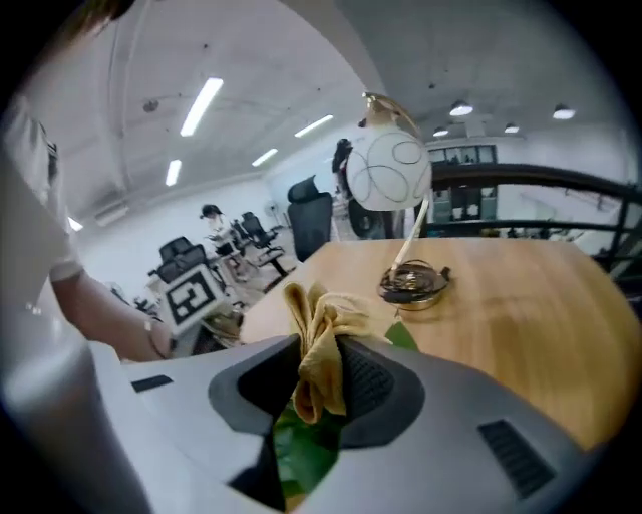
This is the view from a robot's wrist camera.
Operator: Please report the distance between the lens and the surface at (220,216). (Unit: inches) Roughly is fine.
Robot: 74 inches
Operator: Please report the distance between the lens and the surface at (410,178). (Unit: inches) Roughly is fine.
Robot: 6 inches
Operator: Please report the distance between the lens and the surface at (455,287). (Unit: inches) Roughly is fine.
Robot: 11 inches
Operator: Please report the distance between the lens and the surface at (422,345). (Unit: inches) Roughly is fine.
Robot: 8 inches
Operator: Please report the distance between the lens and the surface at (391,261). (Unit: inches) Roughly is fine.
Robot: 19 inches
